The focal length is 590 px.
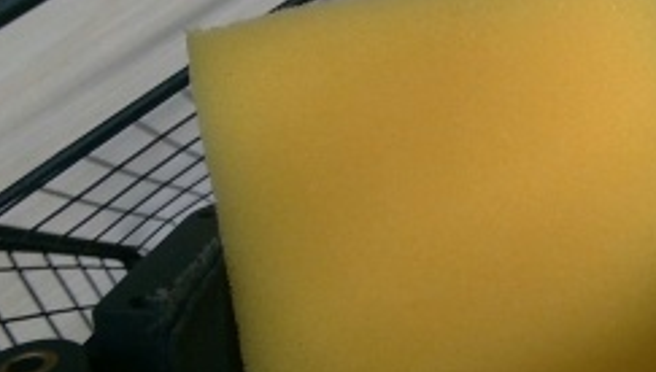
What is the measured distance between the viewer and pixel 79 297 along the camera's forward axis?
8.48 inches

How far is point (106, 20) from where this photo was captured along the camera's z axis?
23.1 centimetres

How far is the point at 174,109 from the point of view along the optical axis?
21.9 centimetres

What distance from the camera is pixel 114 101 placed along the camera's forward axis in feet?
0.74

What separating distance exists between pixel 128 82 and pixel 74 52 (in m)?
0.02

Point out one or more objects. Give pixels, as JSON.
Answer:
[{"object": "yellow sponge", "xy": [460, 243]}]

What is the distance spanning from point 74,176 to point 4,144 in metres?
0.03

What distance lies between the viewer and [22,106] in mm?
232

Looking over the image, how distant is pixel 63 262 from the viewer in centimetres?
22.0

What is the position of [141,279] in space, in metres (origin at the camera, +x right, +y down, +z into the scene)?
(-0.022, 0.011, 0.076)

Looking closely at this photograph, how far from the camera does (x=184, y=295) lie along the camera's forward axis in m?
0.07

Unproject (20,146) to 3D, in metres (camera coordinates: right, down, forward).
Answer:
(-0.108, -0.014, 0.230)

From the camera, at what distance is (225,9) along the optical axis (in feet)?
0.73

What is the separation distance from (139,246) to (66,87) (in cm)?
6.6

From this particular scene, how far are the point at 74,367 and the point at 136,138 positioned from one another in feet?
0.54
